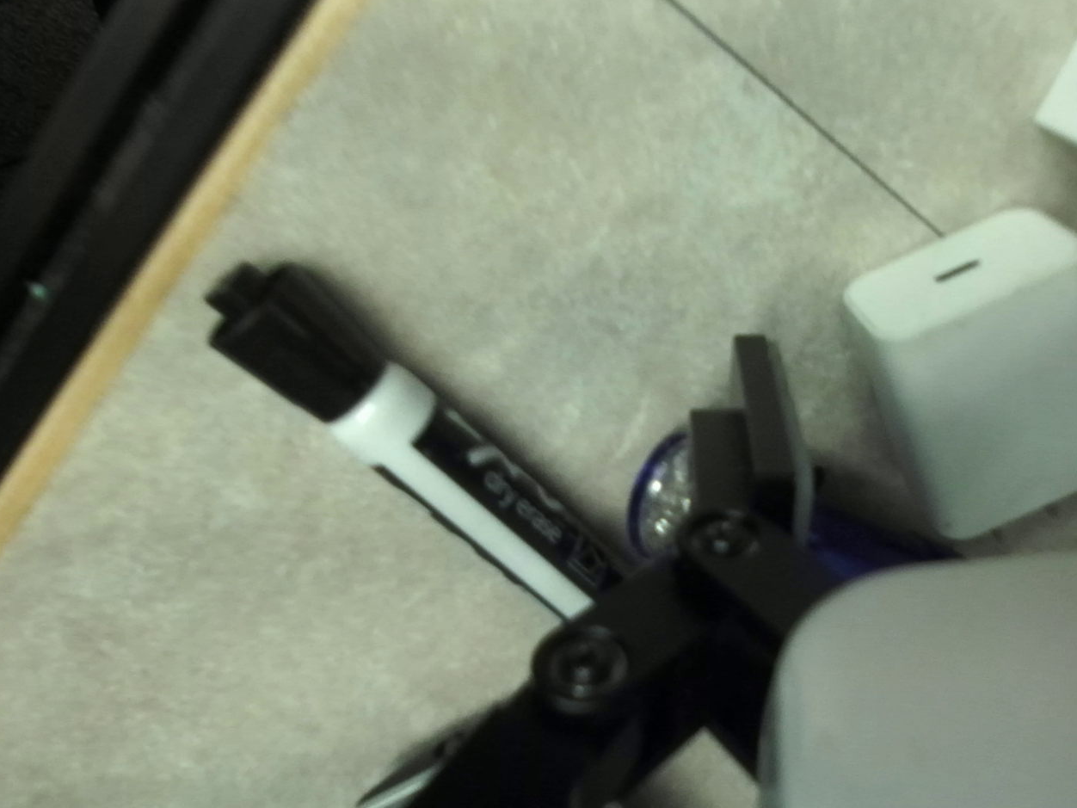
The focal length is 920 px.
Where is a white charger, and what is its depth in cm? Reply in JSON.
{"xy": [970, 312], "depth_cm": 15.6}
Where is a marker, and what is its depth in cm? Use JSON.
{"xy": [287, 331], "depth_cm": 14.4}
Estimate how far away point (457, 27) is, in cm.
14.3
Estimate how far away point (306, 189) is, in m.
0.150
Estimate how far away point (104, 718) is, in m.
0.192
